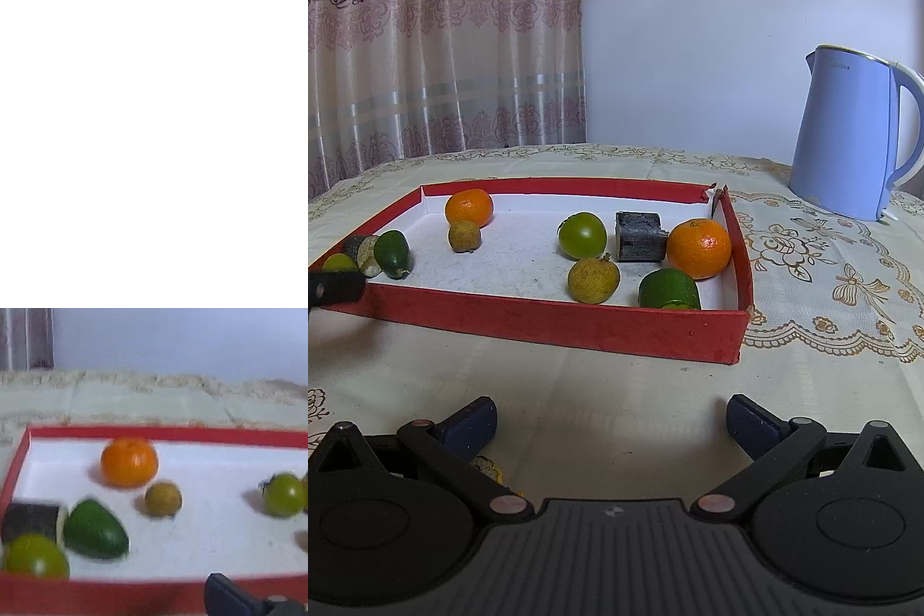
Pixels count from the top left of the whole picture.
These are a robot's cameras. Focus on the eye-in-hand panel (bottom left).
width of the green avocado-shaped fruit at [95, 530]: 4.0 cm
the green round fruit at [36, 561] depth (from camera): 19.3 cm
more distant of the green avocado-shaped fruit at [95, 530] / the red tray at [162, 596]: The green avocado-shaped fruit
